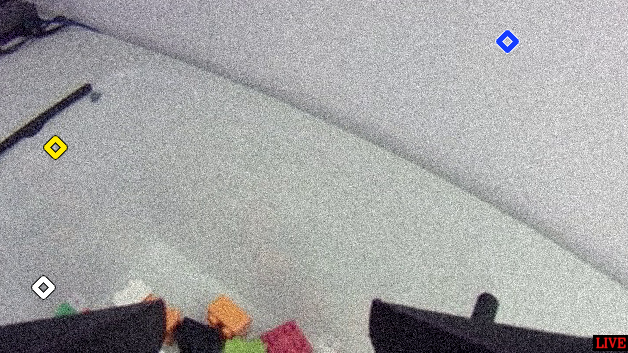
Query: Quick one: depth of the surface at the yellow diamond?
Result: Approximately 22.4 cm
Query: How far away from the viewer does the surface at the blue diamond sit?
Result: Approximately 36.2 cm
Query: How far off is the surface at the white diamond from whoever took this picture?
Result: Approximately 24.3 cm
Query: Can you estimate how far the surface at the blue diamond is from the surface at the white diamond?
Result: Approximately 48.1 cm
